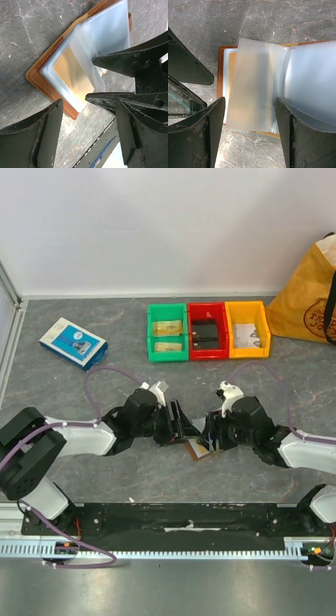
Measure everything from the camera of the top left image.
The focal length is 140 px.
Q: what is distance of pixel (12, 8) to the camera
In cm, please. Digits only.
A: 10.8
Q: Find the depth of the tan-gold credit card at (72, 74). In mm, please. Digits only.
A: 167
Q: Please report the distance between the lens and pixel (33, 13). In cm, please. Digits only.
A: 12.1
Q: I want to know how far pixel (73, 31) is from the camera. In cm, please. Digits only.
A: 15.7
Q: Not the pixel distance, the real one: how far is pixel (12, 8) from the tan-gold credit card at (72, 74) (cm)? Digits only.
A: 8.6
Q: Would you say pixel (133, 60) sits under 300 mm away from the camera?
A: yes
